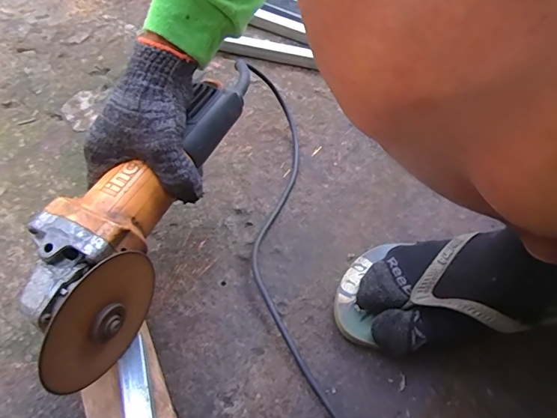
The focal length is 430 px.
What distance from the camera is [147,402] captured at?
31.7 centimetres

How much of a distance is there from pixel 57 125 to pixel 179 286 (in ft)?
0.94

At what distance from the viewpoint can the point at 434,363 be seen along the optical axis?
379mm

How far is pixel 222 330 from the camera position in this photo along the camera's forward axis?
39.0 cm

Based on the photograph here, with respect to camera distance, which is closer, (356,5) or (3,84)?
(356,5)

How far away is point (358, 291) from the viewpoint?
0.40 m

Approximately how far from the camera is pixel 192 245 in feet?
1.45

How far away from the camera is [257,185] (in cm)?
49.9

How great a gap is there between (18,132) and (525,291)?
59.1 centimetres

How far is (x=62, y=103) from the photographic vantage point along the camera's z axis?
1.844 ft

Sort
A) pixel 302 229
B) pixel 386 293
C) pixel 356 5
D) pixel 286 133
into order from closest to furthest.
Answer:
pixel 356 5, pixel 386 293, pixel 302 229, pixel 286 133

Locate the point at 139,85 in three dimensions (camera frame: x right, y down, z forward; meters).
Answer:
(-0.107, -0.096, 0.328)

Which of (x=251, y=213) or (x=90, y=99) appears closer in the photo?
(x=251, y=213)

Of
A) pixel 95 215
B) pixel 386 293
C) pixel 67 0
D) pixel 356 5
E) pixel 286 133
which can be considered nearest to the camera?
pixel 356 5

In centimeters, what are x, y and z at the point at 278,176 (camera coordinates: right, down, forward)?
(0.0, -3.9, 50.9)

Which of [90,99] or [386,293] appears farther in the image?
[90,99]

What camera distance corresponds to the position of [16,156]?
19.75 inches

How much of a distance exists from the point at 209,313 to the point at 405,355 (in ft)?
0.59

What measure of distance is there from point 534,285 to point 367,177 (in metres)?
0.21

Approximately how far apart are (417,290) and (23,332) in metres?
0.35

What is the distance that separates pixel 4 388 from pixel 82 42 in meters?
0.51

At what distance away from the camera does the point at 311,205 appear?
0.48 meters

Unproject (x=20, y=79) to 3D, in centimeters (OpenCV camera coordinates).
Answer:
(-35.6, -17.9, 58.7)
